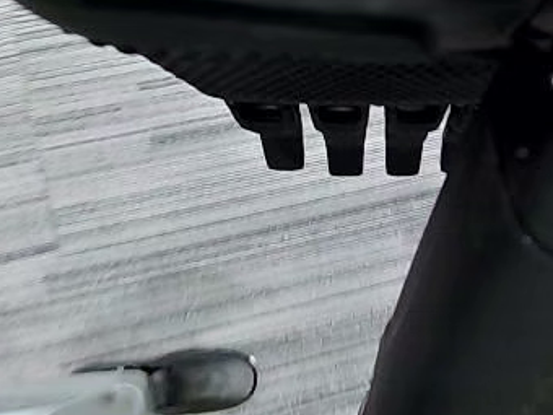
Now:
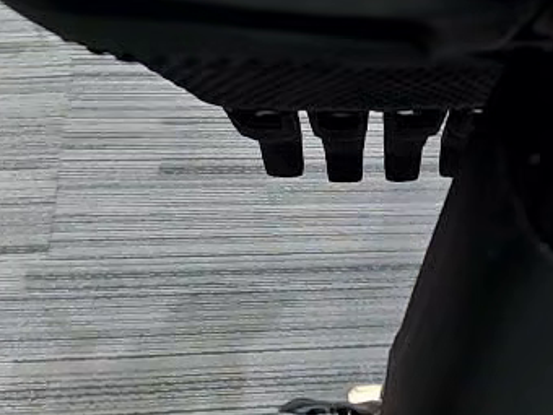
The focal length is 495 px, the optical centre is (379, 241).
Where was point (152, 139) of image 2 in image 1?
[134, 108]
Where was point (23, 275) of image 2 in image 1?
[41, 278]
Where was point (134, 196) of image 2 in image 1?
[134, 172]
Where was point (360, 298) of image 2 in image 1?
[392, 230]
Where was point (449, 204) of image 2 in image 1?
on the gripper
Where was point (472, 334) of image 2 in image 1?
on the gripper
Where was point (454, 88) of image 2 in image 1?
on the gripper
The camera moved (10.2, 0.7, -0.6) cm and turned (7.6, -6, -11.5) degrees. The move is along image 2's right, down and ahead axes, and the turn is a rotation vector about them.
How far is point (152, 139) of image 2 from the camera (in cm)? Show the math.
In image 1: (134, 108)
Lens distortion: small
Corrected for the turn = (134, 108) rotated by (-7.6, 6, 11.5) degrees = (224, 142)
Parallax in x = 224 - 152 = 72 px
Pixels from centre = 224 - 379 = -155 px
Depth = (focal length * move right - pixels from centre * move ahead) / parallax = (495 * 10.2 - (-155) * (-0.6)) / 72 = (5049 - 93) / 72 = 4956 / 72 = 68.8 cm
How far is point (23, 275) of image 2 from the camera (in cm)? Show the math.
In image 1: (41, 278)
Lens distortion: small
Corrected for the turn = (41, 278) rotated by (-7.6, 6, 11.5) degrees = (102, 280)
Parallax in x = 102 - 23 = 79 px
Pixels from centre = 102 - 379 = -277 px
Depth = (focal length * move right - pixels from centre * move ahead) / parallax = (495 * 10.2 - (-277) * (-0.6)) / 79 = (5049 - 166.2) / 79 = 4882.8 / 79 = 61.8 cm
